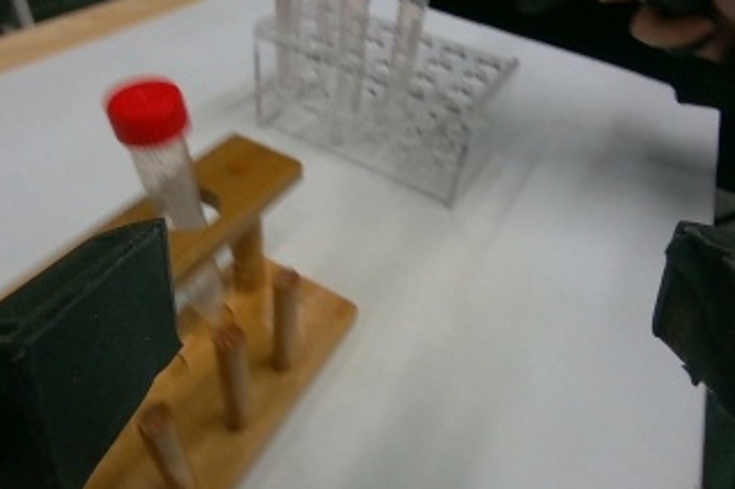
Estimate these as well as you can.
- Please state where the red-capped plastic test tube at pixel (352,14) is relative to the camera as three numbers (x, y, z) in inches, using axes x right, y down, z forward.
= (-0.3, -4.6, 11.1)
